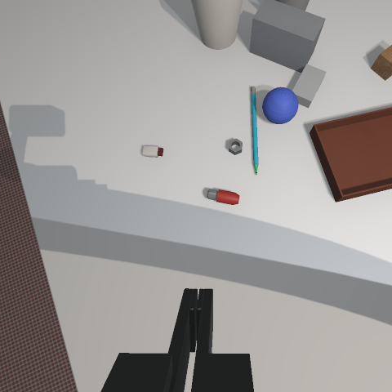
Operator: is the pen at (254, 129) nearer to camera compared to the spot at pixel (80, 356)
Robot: no
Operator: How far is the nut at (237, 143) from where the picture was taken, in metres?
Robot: 0.416 metres from the camera.
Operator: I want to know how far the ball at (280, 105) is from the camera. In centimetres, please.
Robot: It's about 38.2 centimetres away.
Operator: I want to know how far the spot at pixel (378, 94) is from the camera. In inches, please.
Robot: Depth: 16.7 inches.
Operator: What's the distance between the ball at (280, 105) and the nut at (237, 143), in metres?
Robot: 0.078 metres
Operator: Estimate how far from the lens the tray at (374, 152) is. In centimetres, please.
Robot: About 39.3 centimetres from the camera.
